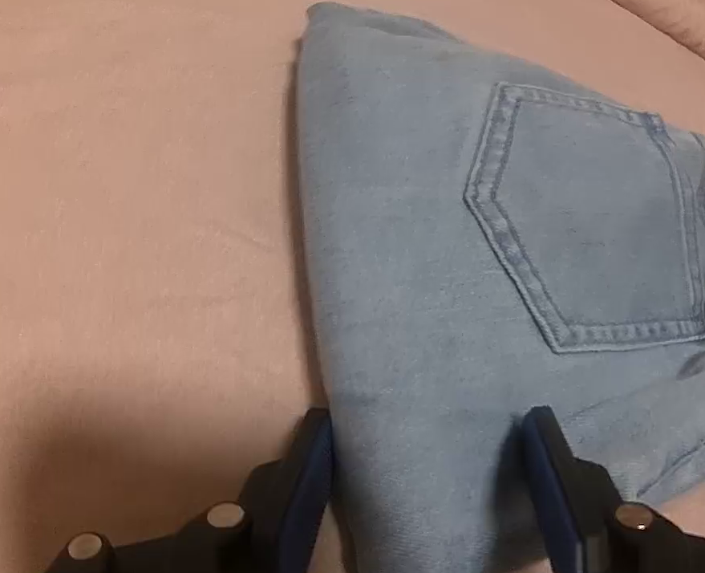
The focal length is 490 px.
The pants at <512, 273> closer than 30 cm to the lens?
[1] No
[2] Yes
2
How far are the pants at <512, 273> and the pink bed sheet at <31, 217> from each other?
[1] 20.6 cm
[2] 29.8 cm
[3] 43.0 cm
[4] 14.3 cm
4
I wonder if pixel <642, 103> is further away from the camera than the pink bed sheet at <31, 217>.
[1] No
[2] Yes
2
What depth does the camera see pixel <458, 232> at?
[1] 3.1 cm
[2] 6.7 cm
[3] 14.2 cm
3
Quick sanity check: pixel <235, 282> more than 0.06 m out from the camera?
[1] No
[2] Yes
2
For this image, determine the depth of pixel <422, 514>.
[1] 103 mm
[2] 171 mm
1
